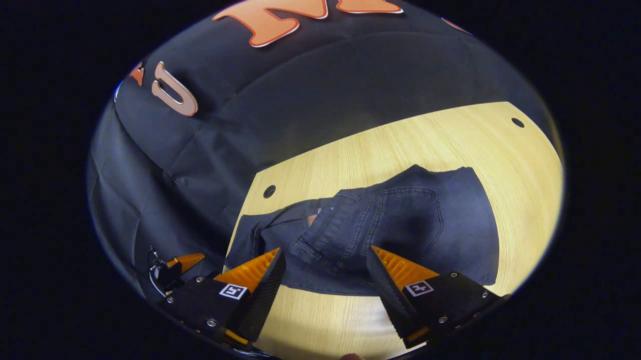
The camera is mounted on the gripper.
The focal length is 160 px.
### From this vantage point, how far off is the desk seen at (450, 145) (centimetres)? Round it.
29 centimetres

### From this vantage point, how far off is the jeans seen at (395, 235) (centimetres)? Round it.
18 centimetres

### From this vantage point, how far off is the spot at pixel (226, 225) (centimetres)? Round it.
75 centimetres

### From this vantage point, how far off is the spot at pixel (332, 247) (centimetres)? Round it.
23 centimetres

